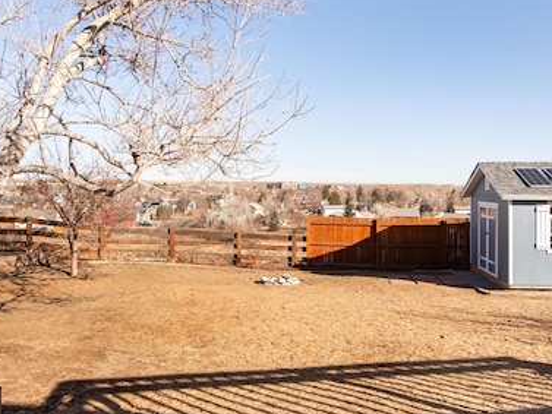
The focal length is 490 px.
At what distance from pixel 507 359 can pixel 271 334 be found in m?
3.29

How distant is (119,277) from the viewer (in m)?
12.9

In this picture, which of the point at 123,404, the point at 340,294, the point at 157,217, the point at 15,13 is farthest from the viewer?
the point at 157,217

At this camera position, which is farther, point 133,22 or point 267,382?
point 133,22

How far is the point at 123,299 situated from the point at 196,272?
4.23 m

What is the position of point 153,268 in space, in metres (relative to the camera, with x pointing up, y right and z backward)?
(-1.78, -3.55, -14.64)

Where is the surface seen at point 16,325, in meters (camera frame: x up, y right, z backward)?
(-1.75, -3.82, -7.60)

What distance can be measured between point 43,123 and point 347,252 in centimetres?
1131

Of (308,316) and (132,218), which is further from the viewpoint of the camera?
(132,218)

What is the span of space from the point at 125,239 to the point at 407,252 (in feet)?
30.4

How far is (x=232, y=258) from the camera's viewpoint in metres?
16.2

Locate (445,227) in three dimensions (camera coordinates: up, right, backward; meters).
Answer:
(-0.68, 5.68, -16.09)

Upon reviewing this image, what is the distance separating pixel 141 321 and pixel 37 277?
18.1 feet

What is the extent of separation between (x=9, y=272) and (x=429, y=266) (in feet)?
40.1

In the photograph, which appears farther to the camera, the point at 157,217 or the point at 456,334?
the point at 157,217

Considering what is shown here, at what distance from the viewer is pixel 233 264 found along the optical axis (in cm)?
1612

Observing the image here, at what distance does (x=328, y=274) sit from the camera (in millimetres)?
14921

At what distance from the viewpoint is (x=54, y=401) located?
4.86m

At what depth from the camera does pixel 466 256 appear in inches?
638

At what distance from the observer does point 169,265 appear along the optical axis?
15.5 meters

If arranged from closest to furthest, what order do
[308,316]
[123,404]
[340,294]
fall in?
[123,404] → [308,316] → [340,294]

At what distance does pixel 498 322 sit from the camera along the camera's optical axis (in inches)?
325

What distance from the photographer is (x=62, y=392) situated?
509 centimetres
